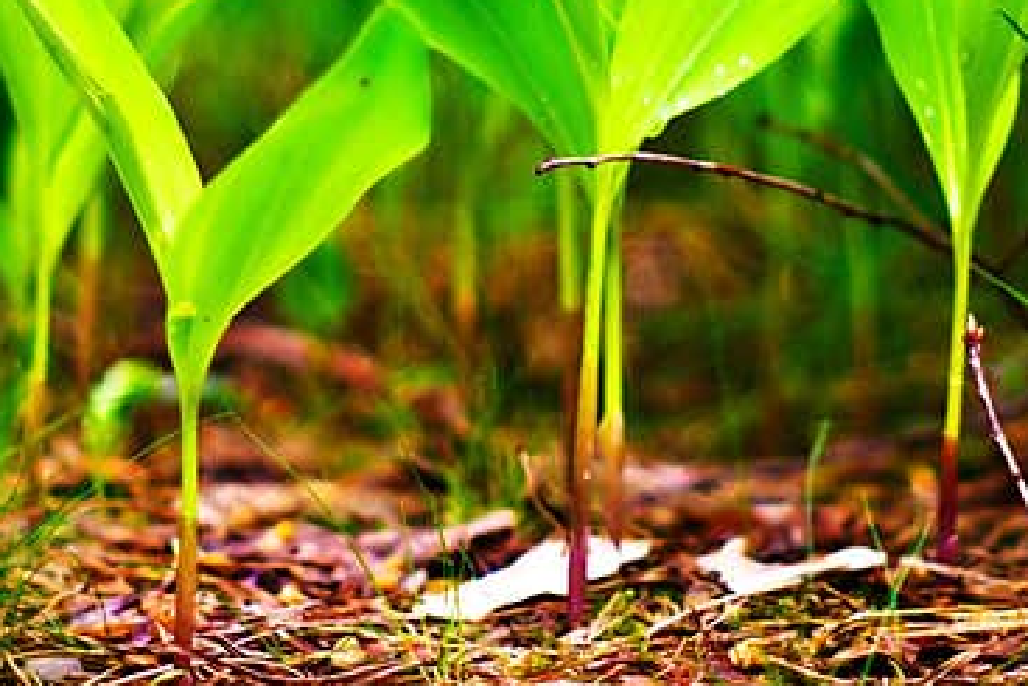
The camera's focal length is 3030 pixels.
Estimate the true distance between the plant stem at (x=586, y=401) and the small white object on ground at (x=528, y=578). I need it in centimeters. Roughly 4.6 centimeters in a straight line.
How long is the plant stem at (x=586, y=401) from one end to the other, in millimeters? Looks like 73 millimeters.
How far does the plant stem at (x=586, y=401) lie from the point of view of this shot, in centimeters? That's 49.3 centimeters.
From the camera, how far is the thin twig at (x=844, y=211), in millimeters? 512 millimeters, roughly.
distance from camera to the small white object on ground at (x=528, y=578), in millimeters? Close to 523 millimeters.
